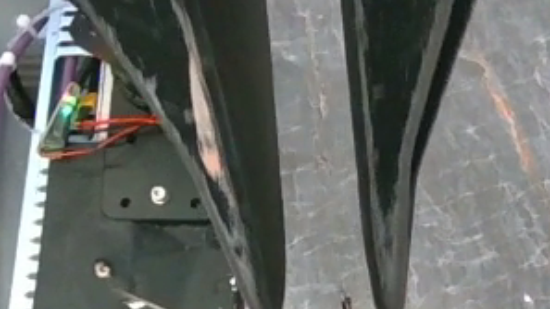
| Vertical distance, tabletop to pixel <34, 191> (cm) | 0.0 |
